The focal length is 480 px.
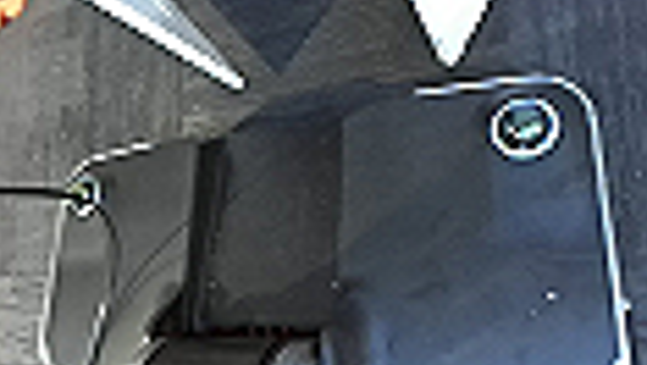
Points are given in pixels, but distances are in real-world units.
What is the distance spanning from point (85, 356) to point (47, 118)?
2.321 feet

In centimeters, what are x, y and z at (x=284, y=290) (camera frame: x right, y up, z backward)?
(-4.2, -11.8, -52.1)

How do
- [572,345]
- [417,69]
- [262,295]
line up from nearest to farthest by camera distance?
[572,345] < [262,295] < [417,69]

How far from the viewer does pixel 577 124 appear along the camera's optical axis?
424 mm

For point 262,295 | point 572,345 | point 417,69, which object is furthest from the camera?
point 417,69

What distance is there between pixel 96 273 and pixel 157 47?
21.76 inches

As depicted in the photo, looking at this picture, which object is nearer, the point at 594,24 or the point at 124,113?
the point at 594,24

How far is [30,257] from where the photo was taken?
1.026 metres

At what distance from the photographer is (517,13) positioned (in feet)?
2.398

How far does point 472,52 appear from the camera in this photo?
0.748m

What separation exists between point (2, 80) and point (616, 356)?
1342 mm

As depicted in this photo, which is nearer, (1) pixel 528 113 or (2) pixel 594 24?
(1) pixel 528 113

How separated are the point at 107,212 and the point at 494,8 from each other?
629 millimetres

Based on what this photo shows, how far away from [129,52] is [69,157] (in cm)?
26.5

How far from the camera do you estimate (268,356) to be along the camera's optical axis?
1.324 feet

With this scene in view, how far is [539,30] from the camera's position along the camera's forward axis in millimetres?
715

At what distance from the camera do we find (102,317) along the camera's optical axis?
0.579 meters

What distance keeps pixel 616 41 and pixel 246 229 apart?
21.77 inches

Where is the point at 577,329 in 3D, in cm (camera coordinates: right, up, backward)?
(20.0, -11.6, -38.2)

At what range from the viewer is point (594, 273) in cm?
38.8

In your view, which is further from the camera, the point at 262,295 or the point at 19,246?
the point at 19,246

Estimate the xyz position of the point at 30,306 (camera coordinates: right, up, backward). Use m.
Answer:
(-0.636, -0.270, -1.004)

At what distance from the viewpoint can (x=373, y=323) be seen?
0.446 metres
